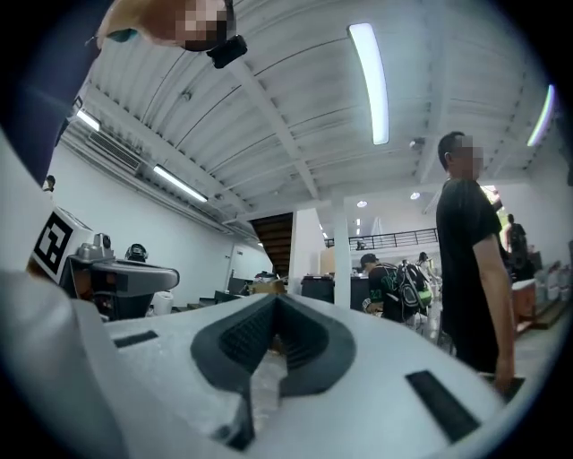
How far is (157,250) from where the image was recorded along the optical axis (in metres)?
2.349

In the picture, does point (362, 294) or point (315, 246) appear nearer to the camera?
point (362, 294)

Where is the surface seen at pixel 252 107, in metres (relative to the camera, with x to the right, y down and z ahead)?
(-0.304, -1.306, 1.181)

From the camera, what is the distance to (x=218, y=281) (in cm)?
361.1

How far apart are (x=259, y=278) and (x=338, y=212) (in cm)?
216.5

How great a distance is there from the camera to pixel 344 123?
121.9 centimetres

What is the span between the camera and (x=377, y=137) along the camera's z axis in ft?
3.346

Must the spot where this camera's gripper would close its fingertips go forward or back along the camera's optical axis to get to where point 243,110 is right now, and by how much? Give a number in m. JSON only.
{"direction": "forward", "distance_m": 1.109}

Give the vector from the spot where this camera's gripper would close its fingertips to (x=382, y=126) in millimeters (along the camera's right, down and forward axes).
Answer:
(956, -976, 798)

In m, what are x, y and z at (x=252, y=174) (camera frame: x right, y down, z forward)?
(-0.486, -0.879, 2.182)

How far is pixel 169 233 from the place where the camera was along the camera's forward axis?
8.715 ft

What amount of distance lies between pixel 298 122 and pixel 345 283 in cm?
209.7

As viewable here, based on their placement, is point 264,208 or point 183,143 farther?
point 264,208

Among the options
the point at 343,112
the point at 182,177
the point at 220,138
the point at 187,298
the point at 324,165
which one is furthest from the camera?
the point at 187,298

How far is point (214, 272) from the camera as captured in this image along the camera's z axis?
11.707ft

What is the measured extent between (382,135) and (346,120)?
439 mm

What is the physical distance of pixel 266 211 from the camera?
2.794 metres

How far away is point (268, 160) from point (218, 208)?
5.748 feet

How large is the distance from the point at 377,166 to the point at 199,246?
422.6 centimetres

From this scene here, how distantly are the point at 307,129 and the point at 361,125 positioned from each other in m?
0.631

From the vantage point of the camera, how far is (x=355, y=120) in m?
1.155

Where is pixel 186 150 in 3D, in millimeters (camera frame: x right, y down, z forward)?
(-1479, -1197, 1705)

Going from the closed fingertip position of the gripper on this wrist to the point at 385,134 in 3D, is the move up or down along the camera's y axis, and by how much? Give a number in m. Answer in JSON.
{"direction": "up", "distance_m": 0.937}

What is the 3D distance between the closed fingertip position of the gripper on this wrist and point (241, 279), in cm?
287.2

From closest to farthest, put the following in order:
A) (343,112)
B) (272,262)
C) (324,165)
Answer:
(343,112) → (324,165) → (272,262)

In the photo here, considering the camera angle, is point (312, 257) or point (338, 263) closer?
point (338, 263)

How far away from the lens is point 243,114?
4.126 ft
